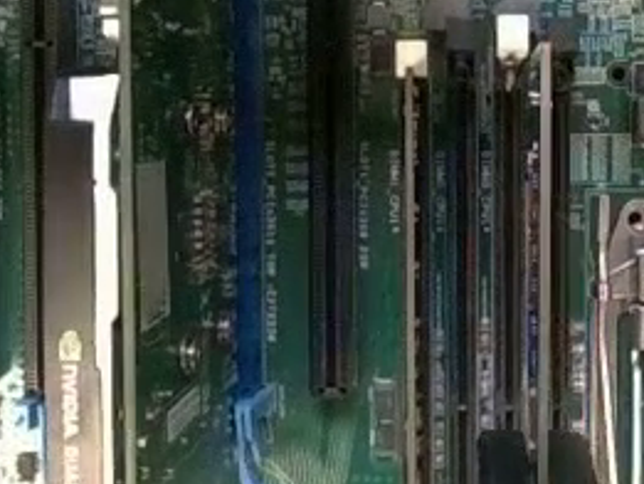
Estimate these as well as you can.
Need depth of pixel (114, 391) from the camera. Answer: 154 millimeters, roughly.
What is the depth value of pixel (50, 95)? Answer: I'd say 155 millimeters.
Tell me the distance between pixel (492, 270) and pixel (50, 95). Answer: Just about 100 millimeters.
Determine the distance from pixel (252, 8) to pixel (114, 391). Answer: That's roughly 96 millimeters.
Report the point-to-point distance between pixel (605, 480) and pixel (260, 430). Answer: That's roughly 77 millimeters.
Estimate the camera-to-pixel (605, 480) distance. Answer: 211 millimeters, roughly.
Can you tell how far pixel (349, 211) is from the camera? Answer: Maybe 213 millimeters.
